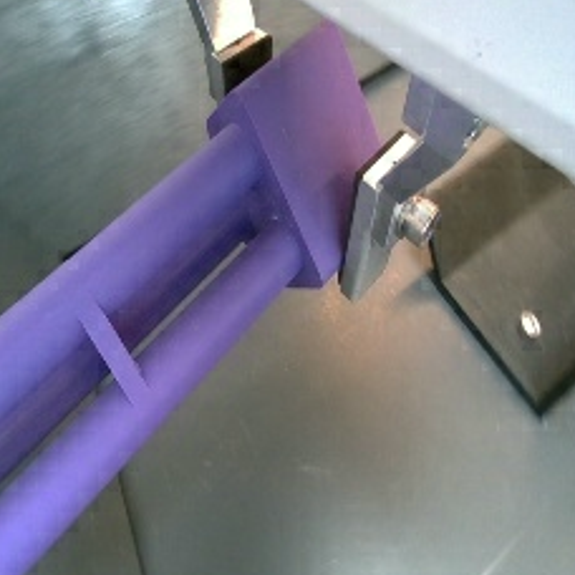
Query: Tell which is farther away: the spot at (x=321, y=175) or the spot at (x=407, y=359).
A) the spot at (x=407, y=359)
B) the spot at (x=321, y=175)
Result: A
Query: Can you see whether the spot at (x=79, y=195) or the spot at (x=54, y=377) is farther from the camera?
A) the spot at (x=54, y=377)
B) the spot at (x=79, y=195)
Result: B
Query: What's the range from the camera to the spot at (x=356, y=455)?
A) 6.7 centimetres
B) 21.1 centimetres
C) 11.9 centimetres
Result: B
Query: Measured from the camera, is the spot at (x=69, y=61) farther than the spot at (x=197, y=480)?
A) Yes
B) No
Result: A
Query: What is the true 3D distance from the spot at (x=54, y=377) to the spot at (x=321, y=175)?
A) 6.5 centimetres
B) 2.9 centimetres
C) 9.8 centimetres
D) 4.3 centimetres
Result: C
